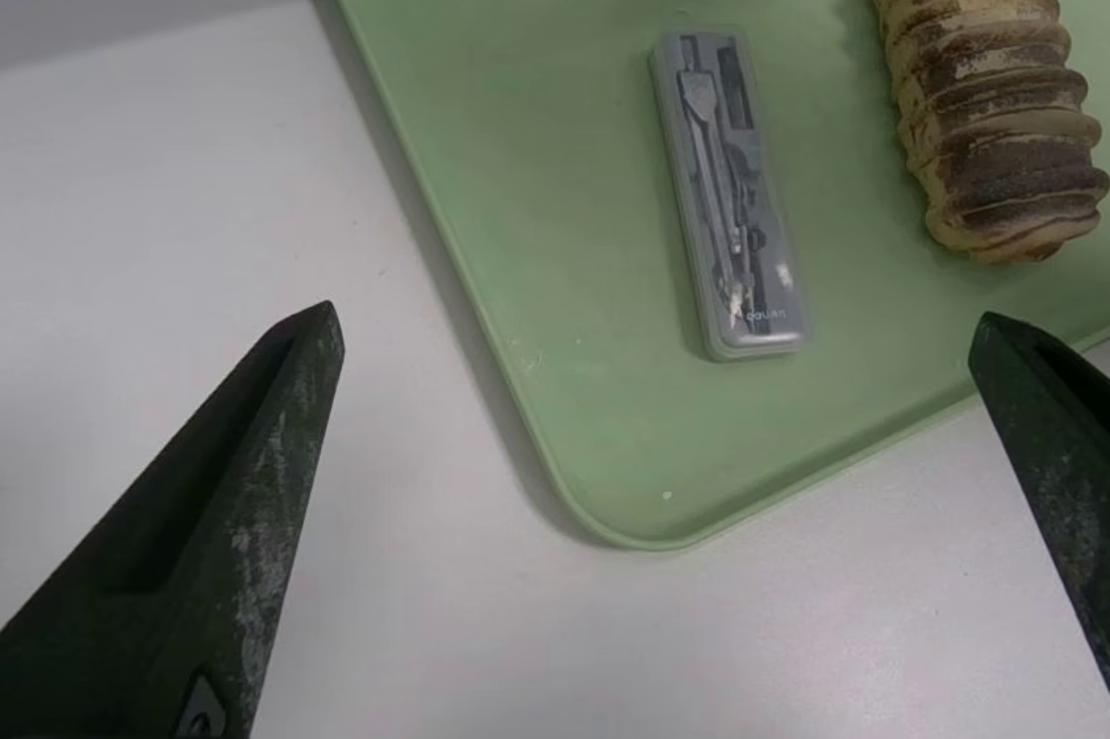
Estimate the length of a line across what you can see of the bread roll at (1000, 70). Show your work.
Physical size ≈ 6.4 cm
Edges: (895, 102), (1068, 50)
Size in the image = sqrt((1068 - 895)^2 + (102 - 50)^2) = 181 px
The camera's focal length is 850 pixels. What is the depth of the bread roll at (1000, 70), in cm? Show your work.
Depth = focal length * physical size / size in the image = 850 * 6.4 / 181 = 30.1 cm
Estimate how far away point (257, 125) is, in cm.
27.7
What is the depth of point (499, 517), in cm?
25.9
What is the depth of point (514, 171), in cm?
29.0
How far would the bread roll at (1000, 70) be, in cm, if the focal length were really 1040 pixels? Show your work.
Depth = focal length * physical size / size in the image = 1040 * 6.4 / 181 = 36.8 cm
